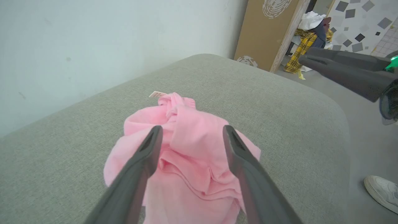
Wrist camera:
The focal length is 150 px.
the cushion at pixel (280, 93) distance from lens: 14.8 in
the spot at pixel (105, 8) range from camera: 15.3 in
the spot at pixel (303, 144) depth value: 10.3 in
